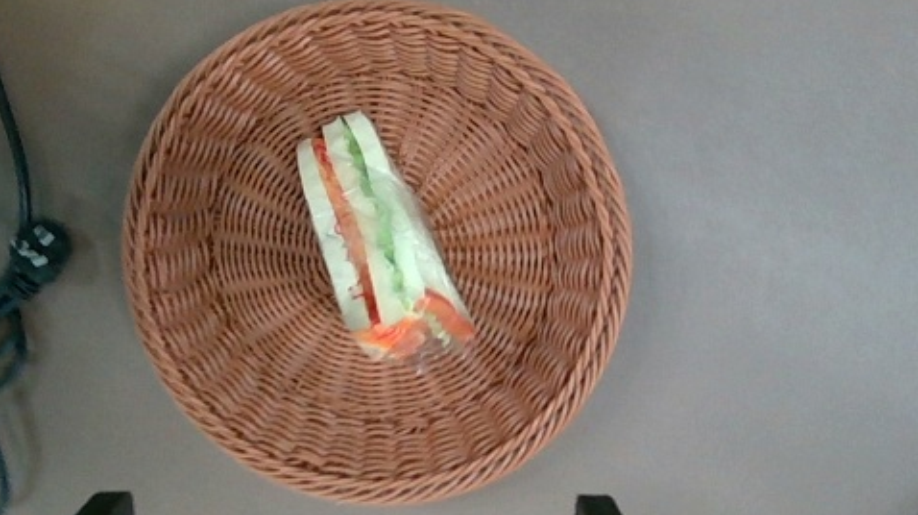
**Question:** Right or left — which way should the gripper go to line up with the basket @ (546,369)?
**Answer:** Right.

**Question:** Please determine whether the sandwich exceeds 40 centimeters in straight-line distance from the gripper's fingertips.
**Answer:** No.

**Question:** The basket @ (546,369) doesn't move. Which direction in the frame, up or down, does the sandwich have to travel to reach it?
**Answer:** Down.

